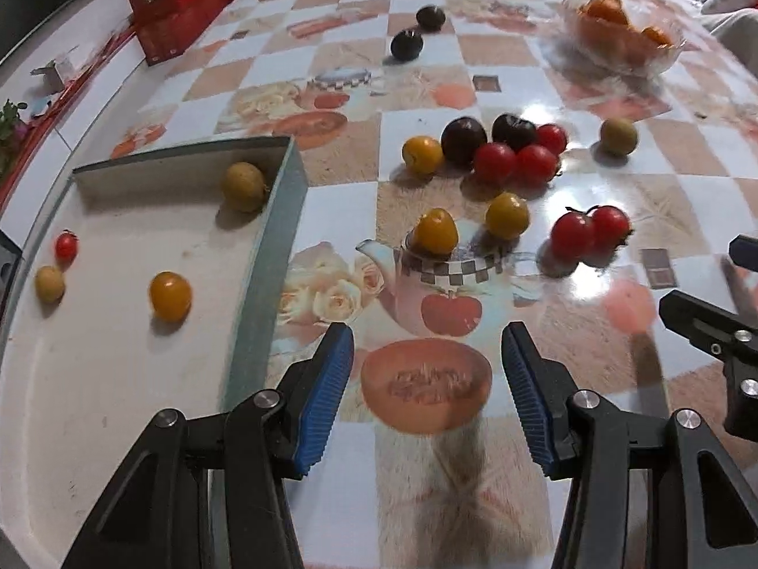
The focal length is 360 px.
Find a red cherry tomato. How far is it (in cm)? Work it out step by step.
Position in the image: (538, 165)
Opposite edges: (534, 143), (541, 183)
Apparent span = sqrt((541 - 534)**2 + (183 - 143)**2) = 41 px
True span ~ 2.2 cm
Depth = focal length * true span / apparent span = 360 * 2.2 / 41 = 19.3 cm
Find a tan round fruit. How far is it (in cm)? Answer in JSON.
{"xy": [242, 183], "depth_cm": 16.7}
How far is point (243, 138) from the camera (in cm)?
17.0
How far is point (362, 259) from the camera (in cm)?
16.9
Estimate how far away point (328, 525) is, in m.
0.101
